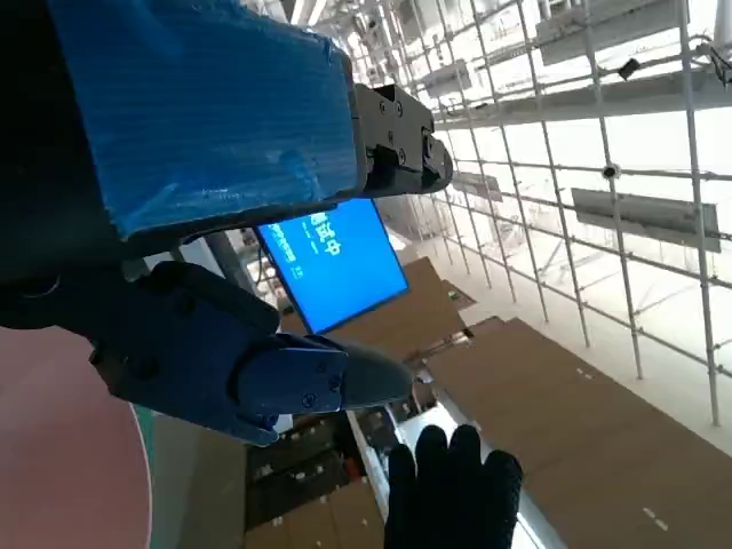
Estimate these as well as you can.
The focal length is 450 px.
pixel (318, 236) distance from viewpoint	51.0 inches
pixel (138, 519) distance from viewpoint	11.1 inches
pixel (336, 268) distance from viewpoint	52.2 inches
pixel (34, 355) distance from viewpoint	11.7 inches
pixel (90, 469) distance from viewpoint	11.8 inches
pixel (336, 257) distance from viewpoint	52.0 inches
